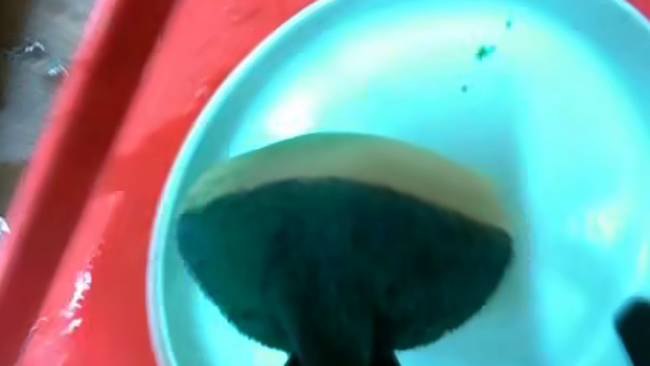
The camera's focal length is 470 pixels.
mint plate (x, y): x=574, y=125
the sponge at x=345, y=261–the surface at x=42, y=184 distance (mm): 88
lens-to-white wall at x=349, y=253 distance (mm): not visible
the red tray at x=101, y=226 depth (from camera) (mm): 140
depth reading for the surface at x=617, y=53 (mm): 146
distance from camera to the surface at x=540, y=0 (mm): 138
